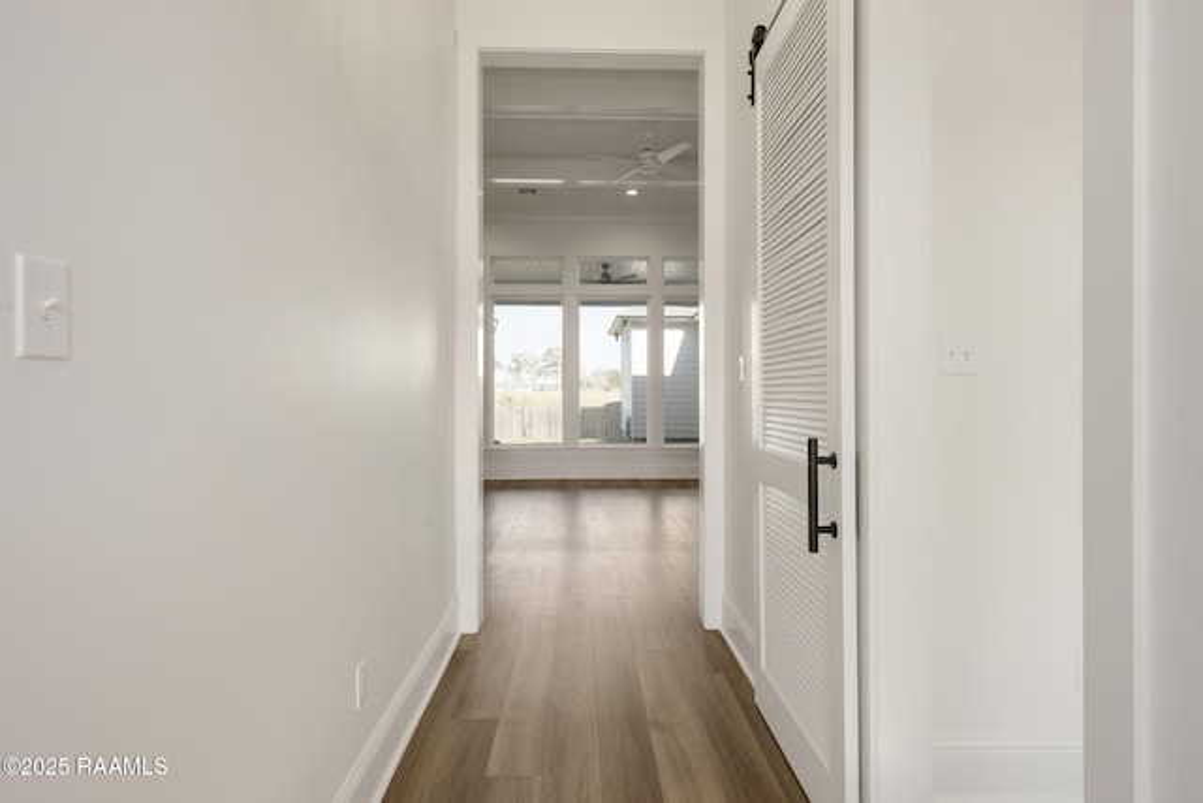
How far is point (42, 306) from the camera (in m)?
0.738
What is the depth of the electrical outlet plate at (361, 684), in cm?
182.2
